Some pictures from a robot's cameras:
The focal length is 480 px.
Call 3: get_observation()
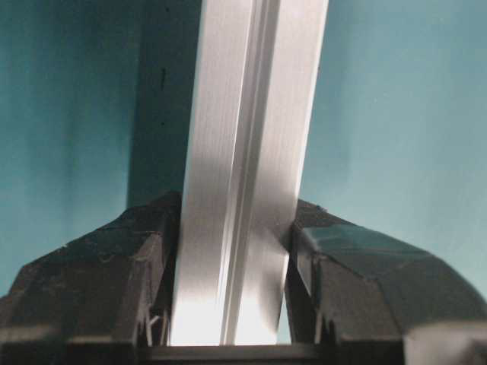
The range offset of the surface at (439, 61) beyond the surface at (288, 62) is 5 cm.
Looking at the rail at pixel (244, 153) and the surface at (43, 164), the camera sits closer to the rail at pixel (244, 153).
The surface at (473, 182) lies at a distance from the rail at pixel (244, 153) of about 10 cm.
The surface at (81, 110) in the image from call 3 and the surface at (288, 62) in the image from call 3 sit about 8 cm from each other.
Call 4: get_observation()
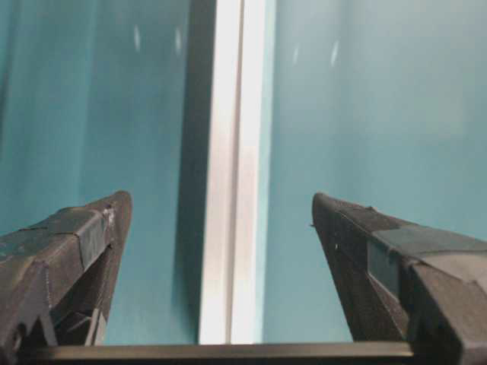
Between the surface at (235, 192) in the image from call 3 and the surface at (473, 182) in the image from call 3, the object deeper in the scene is the surface at (473, 182) in the image from call 3.
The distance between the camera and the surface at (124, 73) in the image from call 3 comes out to 16 cm.
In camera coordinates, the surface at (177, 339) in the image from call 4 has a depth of 31 cm.
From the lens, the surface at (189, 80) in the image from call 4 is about 35 cm away.
